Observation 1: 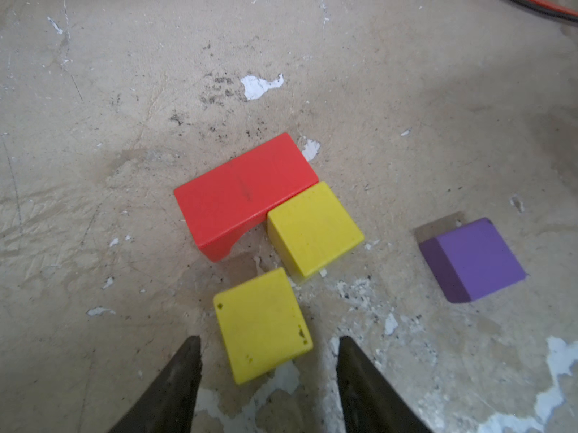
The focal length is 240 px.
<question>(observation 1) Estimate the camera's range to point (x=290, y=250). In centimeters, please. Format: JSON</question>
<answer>{"value_cm": 9.9}</answer>
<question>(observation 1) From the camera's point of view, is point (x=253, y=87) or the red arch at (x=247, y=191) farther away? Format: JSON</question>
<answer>{"value": "point (x=253, y=87)"}</answer>
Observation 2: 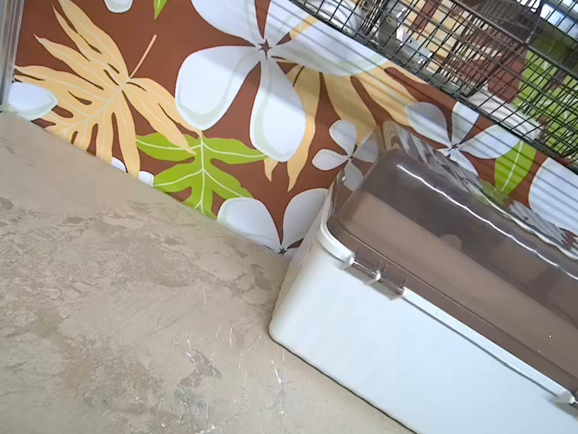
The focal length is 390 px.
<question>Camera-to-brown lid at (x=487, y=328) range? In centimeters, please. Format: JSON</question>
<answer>{"value_cm": 36.9}</answer>
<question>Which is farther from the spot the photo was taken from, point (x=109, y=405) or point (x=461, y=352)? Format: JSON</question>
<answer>{"value": "point (x=461, y=352)"}</answer>
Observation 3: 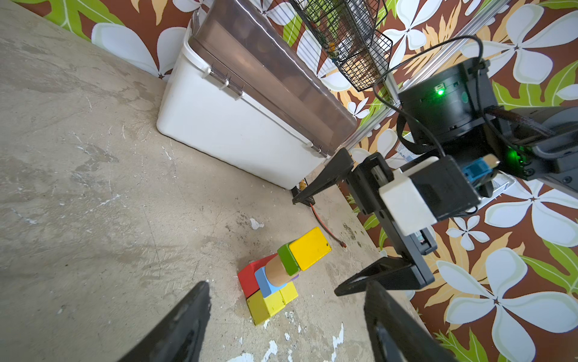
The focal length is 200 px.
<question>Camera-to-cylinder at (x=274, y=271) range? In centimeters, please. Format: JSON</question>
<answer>{"value_cm": 23.0}</answer>
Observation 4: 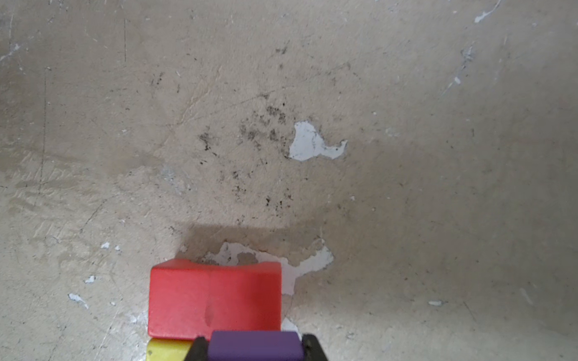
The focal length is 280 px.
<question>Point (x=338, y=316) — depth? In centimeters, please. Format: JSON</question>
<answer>{"value_cm": 15.2}</answer>
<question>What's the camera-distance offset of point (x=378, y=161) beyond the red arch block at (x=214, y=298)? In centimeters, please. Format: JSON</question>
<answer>{"value_cm": 4.3}</answer>
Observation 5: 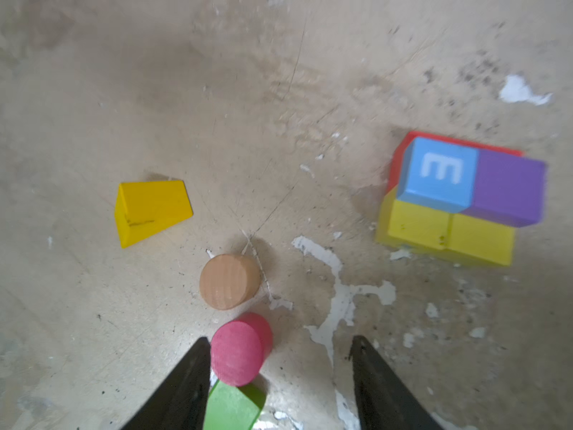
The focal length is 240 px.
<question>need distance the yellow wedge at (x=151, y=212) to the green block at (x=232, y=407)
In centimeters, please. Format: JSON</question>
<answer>{"value_cm": 12.1}</answer>
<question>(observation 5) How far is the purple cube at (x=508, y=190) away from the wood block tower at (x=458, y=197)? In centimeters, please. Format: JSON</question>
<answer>{"value_cm": 2.3}</answer>
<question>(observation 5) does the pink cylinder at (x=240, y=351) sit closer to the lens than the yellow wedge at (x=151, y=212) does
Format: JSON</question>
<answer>{"value": true}</answer>
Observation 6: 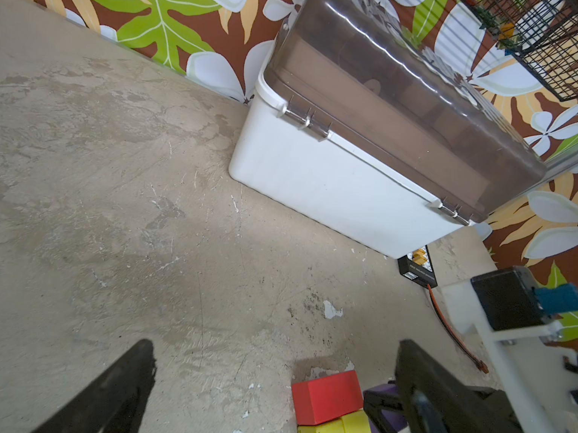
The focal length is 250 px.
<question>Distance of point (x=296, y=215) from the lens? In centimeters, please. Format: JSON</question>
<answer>{"value_cm": 37.6}</answer>
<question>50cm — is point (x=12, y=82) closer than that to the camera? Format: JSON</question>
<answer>{"value": true}</answer>
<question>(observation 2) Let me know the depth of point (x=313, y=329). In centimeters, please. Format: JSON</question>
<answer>{"value_cm": 40.0}</answer>
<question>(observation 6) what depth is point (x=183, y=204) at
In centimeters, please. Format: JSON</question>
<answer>{"value_cm": 28.8}</answer>
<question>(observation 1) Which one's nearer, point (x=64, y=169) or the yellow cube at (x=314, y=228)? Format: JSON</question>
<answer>{"value": "yellow cube at (x=314, y=228)"}</answer>
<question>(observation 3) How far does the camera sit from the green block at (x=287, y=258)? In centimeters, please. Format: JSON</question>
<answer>{"value_cm": 22.2}</answer>
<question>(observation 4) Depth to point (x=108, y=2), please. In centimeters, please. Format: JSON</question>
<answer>{"value_cm": 16.6}</answer>
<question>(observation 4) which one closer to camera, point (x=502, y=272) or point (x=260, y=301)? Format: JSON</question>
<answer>{"value": "point (x=260, y=301)"}</answer>
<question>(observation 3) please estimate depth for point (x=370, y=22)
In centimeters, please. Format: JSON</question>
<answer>{"value_cm": 53.1}</answer>
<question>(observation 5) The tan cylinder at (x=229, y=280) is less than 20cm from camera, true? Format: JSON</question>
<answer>{"value": true}</answer>
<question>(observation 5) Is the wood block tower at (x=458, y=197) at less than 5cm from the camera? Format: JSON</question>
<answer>{"value": false}</answer>
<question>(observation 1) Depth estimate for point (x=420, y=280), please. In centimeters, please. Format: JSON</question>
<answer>{"value_cm": 12.9}</answer>
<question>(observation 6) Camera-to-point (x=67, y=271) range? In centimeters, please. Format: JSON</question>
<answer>{"value_cm": 20.0}</answer>
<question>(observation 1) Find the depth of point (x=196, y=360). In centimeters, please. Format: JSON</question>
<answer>{"value_cm": 8.7}</answer>
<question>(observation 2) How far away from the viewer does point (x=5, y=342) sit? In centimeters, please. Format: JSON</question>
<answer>{"value_cm": 25.8}</answer>
